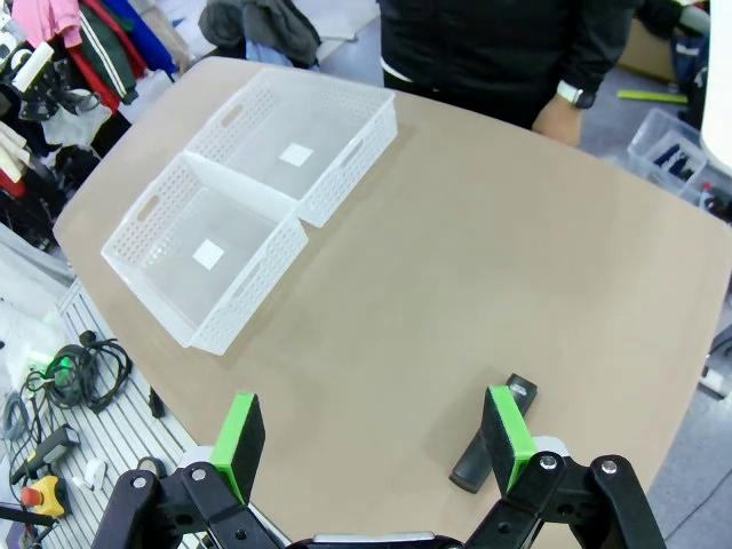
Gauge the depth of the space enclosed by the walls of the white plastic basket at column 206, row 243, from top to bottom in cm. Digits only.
7.2

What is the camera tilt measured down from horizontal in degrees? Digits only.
58

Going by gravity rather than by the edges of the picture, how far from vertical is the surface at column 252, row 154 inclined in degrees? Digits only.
90

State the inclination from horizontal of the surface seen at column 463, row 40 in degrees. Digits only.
87

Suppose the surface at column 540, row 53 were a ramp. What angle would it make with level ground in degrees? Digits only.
88

